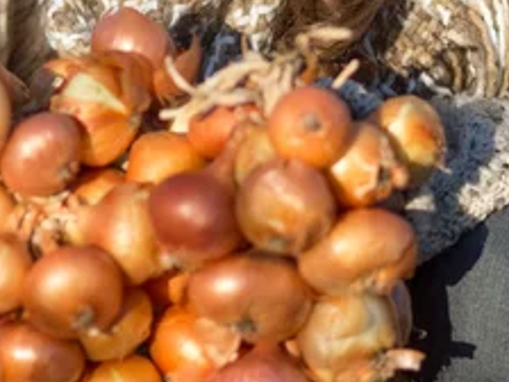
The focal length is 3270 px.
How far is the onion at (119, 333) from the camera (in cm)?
138.8
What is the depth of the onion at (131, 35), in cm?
145.2
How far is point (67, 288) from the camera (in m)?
1.364
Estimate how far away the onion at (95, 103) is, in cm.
141.6
